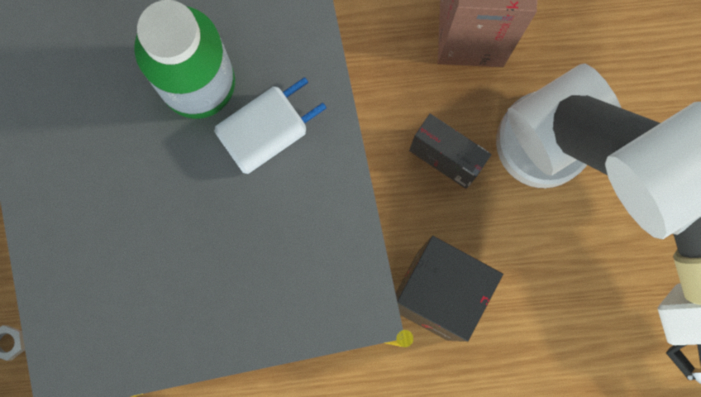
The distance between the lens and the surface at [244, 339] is 24.5 inches.
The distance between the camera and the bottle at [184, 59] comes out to 21.3 inches.
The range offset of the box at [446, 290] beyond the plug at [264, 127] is 12.7 inches.
